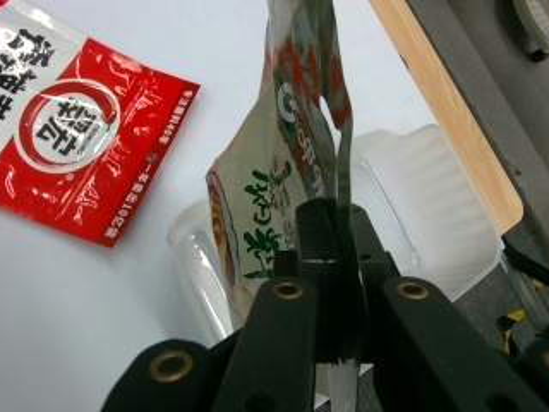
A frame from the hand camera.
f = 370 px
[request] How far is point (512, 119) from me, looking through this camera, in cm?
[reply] Point (512, 119) sits about 141.5 centimetres away.
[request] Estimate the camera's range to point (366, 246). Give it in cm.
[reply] Point (366, 246) sits about 8.6 centimetres away.
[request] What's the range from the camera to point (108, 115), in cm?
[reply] Maybe 30.5 centimetres.
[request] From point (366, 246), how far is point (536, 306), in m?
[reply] I get 1.434 metres.
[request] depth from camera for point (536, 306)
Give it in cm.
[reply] Roughly 119.2 centimetres from the viewpoint.
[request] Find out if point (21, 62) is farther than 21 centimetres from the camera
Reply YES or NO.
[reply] YES.
